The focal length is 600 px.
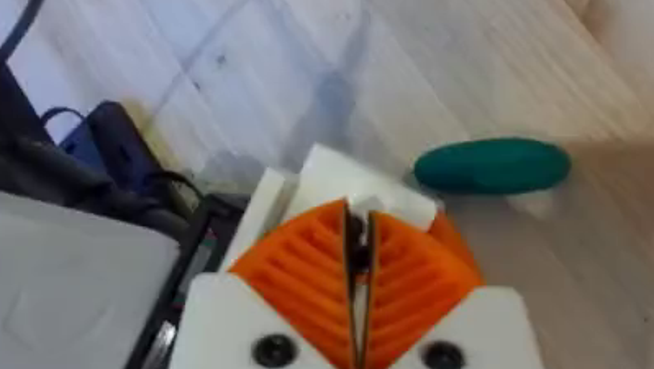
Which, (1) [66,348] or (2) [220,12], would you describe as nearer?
(1) [66,348]

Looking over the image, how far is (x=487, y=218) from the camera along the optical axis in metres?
0.369

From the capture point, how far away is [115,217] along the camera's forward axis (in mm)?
247

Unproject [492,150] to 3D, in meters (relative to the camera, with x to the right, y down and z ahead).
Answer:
(0.095, -0.020, 0.341)

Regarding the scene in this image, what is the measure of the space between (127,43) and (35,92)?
0.097 meters

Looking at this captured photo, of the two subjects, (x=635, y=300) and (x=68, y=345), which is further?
(x=635, y=300)

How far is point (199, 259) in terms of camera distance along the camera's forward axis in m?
0.221

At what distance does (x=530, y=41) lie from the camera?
0.357m

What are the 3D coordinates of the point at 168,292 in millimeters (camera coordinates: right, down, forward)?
(-58, 40, 222)

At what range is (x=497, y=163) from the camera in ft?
1.110

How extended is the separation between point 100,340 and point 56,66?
0.342m

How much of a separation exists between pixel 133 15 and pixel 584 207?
348 millimetres

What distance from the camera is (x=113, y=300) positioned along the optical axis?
0.700ft

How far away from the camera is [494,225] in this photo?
368mm

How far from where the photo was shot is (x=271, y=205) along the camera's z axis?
0.703 ft

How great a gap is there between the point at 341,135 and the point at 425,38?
0.272ft

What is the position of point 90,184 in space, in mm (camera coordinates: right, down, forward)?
(-99, 0, 256)

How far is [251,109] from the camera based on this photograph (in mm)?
426

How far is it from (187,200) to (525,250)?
9.41 inches

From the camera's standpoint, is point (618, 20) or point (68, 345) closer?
point (68, 345)

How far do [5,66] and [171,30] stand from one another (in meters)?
0.166

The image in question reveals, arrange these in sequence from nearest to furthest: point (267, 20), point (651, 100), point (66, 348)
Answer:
point (66, 348)
point (651, 100)
point (267, 20)

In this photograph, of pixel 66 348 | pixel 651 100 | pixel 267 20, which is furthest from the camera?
pixel 267 20
